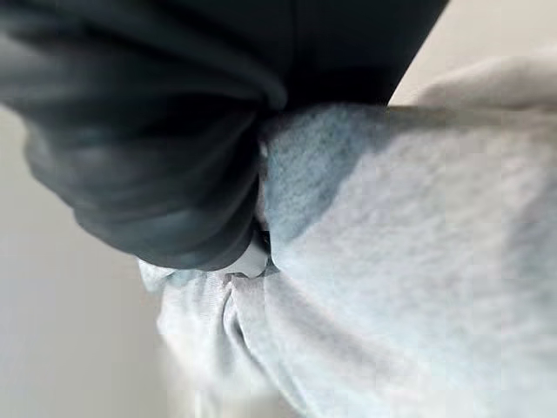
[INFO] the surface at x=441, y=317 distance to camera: 7.1 cm.
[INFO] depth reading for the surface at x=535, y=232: 5.6 cm.
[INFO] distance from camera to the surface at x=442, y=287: 6.9 cm.
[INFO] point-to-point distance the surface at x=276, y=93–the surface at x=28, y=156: 6.2 cm.
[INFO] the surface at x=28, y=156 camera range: 6.6 cm.
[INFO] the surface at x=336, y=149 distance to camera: 7.8 cm.
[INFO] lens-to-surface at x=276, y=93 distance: 6.6 cm.
